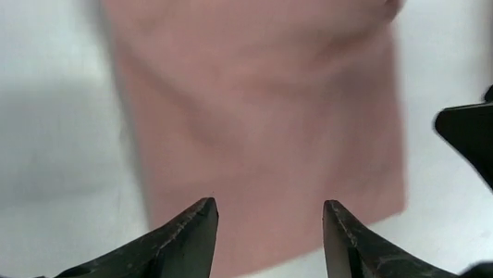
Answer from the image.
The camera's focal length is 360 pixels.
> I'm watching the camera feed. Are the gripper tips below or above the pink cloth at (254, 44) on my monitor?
The gripper tips appear below the pink cloth at (254, 44) in the photo.
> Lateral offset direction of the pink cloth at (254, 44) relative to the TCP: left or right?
The pink cloth at (254, 44)? left.
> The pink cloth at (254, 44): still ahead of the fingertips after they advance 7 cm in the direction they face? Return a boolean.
True
